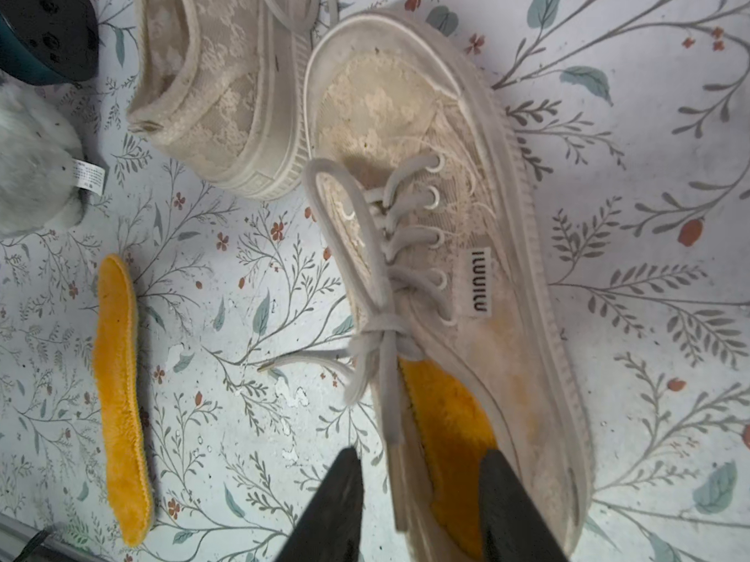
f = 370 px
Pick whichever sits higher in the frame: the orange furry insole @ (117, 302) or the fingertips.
the orange furry insole @ (117, 302)

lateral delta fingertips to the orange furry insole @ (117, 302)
0.268 meters to the left

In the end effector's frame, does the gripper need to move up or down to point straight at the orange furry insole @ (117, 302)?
down

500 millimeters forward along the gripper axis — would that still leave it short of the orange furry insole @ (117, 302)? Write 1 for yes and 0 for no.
0

